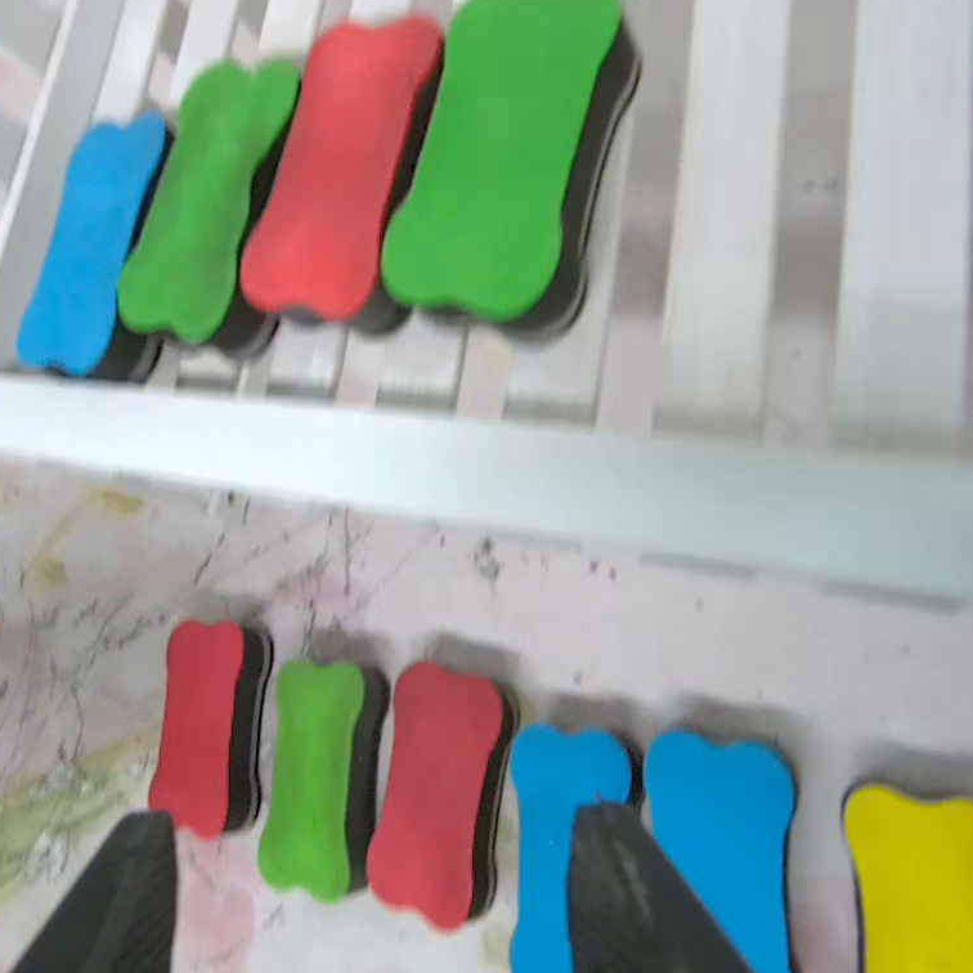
The photo places the green eraser @ column 233, row 115 at a depth of 22.1 cm.
A gripper closing on the red eraser @ column 430, row 861 needs an opening of about 3.6 cm.
The distance from the camera to the yellow-topped eraser @ column 936, row 850 is 21.5 cm.
